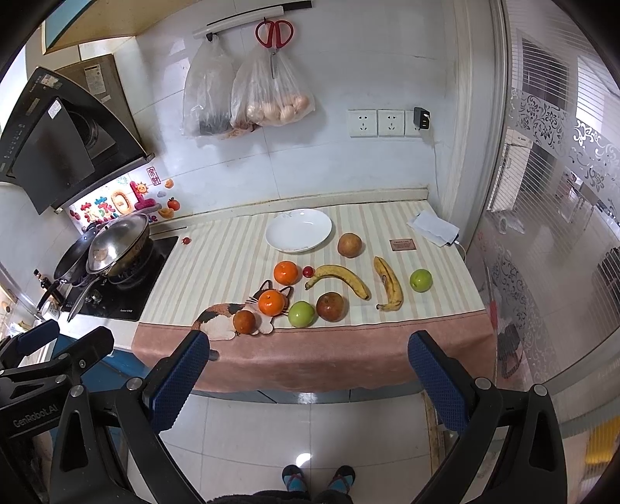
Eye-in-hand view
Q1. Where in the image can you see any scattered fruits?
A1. (333,306)

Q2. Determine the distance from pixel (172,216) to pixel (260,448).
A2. About 118 centimeters apart.

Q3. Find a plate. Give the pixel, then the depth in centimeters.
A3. (298,231), 76 centimeters

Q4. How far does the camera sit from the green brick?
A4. I can't tell, because I don't see any green brick.

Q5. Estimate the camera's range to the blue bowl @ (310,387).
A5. I can't answer that: there isn't a blue bowl in the photo.

